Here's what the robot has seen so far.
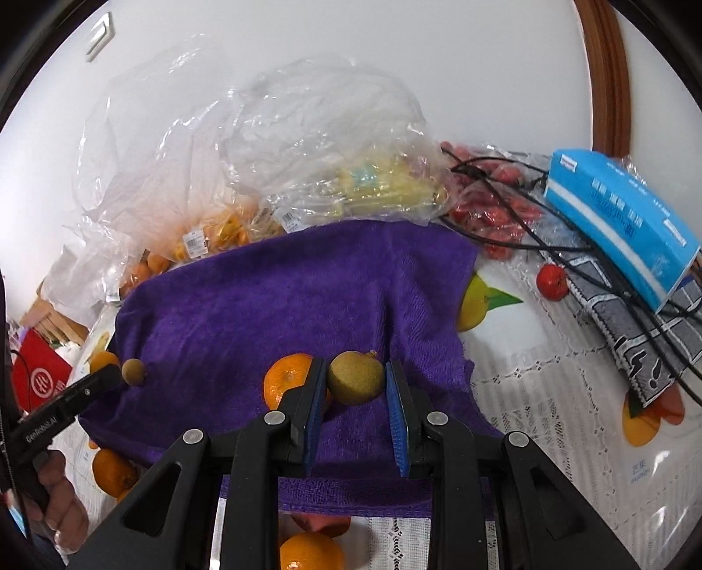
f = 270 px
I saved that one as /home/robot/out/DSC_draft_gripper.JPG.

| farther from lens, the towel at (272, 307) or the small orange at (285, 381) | towel |
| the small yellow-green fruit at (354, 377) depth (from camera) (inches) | 4.2 |
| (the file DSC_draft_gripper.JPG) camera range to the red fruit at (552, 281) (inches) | 6.2 |
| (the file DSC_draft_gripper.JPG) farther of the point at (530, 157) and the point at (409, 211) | point at (530, 157) |
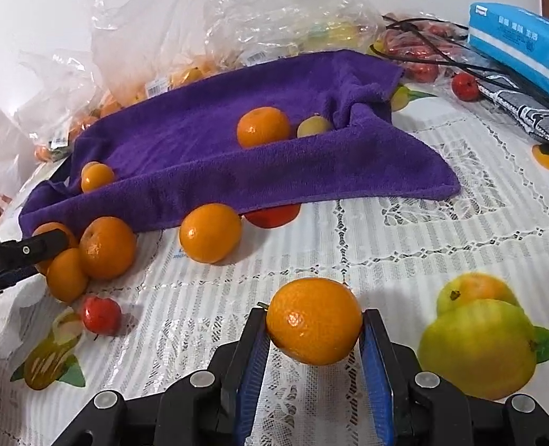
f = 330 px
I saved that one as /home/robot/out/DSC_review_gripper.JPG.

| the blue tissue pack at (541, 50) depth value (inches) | 7.3 |
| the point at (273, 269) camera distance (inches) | 6.7 |
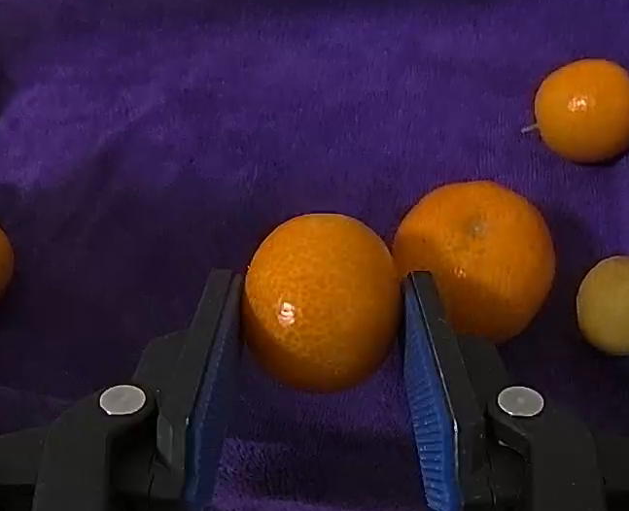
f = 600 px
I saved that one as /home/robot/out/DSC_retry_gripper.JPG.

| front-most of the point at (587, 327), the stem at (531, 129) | point at (587, 327) |
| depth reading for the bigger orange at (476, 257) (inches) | 5.3 |
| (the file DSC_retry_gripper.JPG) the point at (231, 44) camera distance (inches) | 9.8 |
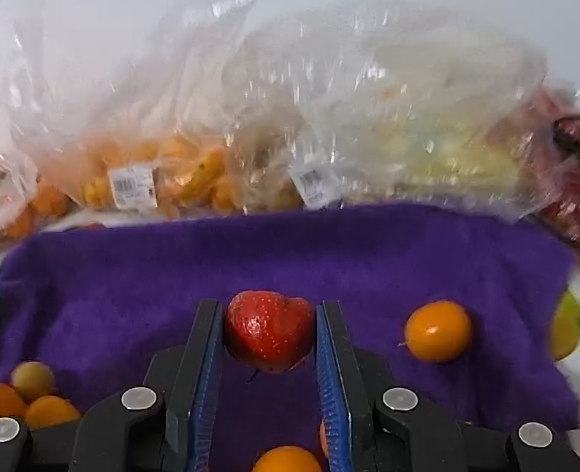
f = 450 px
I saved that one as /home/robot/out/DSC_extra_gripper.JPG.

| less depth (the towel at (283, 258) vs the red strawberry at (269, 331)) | red strawberry |
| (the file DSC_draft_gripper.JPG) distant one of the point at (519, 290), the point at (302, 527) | point at (519, 290) |
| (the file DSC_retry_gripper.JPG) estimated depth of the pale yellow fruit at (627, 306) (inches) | 5.0 |
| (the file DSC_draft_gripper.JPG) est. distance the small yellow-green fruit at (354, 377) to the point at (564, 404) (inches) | 4.9 |
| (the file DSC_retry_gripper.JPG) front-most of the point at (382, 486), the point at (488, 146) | point at (382, 486) |
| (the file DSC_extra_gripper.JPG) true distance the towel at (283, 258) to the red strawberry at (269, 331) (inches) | 7.3 |
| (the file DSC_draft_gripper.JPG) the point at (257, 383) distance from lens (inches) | 6.9 |
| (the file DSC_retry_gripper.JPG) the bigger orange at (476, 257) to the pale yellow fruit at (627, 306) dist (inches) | 1.5 |
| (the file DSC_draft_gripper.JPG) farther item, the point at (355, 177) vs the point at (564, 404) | point at (355, 177) |
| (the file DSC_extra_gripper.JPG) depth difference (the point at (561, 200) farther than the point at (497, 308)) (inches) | 2.0 |
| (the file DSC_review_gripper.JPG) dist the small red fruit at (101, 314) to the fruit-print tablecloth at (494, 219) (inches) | 8.8 |
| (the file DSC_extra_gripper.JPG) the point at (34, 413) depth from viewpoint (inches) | 7.8 |
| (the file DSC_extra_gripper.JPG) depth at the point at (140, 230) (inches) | 12.2 |
